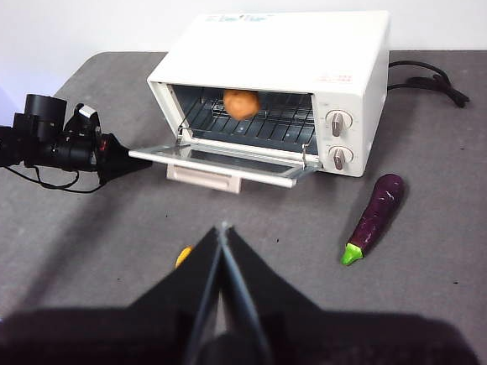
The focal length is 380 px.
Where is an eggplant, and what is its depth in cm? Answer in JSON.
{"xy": [389, 189], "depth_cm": 57.5}
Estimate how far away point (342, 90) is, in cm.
50.6
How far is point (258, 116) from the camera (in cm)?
74.3
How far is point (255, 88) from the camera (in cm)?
56.3
